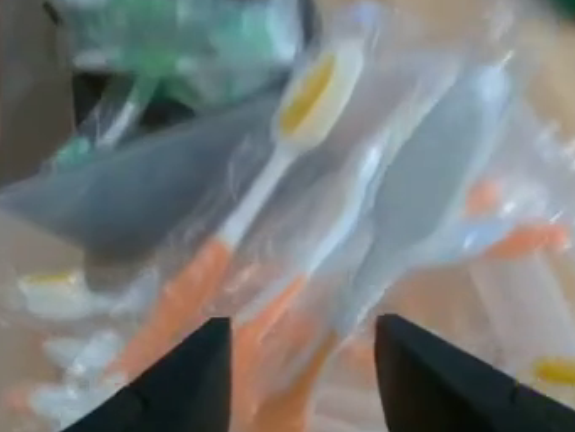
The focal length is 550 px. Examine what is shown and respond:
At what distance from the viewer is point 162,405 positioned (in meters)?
0.07

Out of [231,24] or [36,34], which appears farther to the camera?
[36,34]

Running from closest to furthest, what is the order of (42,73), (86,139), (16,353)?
(16,353)
(86,139)
(42,73)

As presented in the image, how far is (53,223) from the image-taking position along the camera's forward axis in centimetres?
20.6

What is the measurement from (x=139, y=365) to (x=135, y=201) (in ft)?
0.20

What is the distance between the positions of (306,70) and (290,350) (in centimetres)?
7.2

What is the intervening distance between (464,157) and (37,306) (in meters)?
0.17

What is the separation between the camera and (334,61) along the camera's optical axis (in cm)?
14.0

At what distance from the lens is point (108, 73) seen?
0.26 meters

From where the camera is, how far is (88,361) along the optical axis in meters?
0.19

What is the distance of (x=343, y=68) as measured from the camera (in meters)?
0.14

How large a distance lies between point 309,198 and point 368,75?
0.04 m

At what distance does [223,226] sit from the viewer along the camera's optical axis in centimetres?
15.7

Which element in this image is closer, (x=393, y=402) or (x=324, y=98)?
(x=393, y=402)

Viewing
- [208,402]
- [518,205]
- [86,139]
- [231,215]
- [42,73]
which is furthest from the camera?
[42,73]

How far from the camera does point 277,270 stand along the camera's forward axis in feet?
0.47

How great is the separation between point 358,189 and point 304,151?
0.72 inches

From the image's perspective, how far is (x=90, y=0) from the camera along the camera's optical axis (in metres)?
0.27

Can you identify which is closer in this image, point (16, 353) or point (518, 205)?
point (518, 205)

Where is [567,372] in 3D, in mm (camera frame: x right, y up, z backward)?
(55, -31, -109)

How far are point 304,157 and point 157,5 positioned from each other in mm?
140

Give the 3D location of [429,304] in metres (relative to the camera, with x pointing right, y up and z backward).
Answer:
(0.054, -0.034, -0.210)

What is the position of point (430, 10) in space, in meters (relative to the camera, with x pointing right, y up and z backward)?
(0.069, 0.099, -0.274)
